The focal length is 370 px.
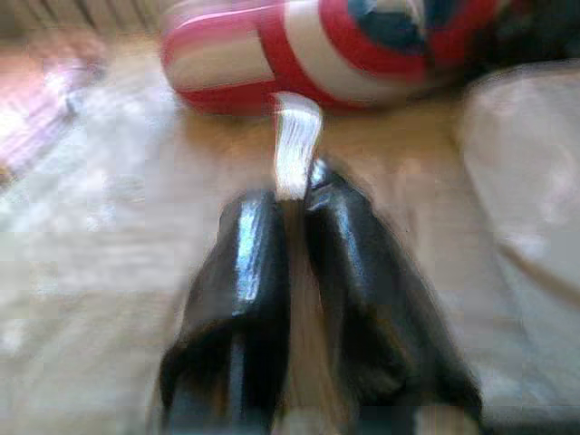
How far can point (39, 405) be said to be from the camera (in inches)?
14.21

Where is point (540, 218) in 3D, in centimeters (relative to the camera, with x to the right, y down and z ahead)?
(25.8, 0.4, 36.3)

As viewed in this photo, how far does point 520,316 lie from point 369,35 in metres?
0.459

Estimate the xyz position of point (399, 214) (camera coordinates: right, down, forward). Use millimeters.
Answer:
(155, -1, 497)

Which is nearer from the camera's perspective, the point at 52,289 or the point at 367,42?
the point at 52,289

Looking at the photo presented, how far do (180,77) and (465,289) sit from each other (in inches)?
24.13

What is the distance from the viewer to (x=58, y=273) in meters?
0.505

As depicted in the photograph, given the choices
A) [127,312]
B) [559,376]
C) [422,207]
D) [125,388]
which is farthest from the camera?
[422,207]

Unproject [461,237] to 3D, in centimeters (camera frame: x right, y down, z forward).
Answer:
(21.6, 2.8, 44.4)

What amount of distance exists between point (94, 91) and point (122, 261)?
0.776 m

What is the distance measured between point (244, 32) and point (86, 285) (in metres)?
0.489

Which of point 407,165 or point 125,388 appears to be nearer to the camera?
point 125,388

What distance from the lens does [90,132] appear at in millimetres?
843

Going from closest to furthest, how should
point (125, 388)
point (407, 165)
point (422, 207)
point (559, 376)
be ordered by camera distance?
1. point (559, 376)
2. point (125, 388)
3. point (422, 207)
4. point (407, 165)

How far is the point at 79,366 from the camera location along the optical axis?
387 mm

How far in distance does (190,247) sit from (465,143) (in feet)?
1.427

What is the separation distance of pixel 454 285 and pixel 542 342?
0.314 feet

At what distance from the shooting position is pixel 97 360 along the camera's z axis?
1.276 ft

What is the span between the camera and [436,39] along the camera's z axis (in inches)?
22.89

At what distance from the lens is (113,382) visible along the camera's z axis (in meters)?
0.367

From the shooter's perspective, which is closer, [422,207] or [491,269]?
[491,269]

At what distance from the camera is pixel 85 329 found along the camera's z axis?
0.422 meters

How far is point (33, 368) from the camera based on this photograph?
39.4 cm
